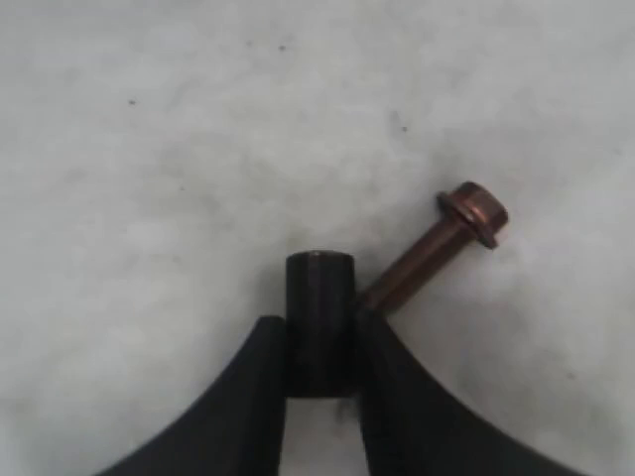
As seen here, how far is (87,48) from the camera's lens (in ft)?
0.406

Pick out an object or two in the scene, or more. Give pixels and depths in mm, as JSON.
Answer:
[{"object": "black sleeve", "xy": [319, 292], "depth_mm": 115}, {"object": "white cloth", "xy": [150, 149], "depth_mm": 129}, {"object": "bolt", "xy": [429, 260], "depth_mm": 129}]

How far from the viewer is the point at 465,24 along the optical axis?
135 mm

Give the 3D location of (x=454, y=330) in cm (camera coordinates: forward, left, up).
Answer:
(14.6, -4.1, -3.4)

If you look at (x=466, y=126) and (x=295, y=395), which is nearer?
(x=295, y=395)

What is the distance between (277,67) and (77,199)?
0.063 m

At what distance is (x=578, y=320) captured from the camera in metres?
0.151

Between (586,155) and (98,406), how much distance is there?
157mm

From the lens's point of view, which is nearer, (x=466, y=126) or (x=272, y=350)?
(x=272, y=350)

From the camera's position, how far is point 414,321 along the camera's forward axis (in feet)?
0.474

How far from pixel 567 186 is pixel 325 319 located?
8.5 cm

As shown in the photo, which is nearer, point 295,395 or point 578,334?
point 295,395

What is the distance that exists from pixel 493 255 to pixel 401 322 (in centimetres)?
3.4

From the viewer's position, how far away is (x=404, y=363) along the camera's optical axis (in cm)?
9.1

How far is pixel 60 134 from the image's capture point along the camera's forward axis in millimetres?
125

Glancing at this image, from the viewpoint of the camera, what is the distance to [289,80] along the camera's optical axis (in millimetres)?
131

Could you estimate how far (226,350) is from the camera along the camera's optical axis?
13.8cm

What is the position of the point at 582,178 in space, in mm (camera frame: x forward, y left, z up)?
(145, -78, 11)
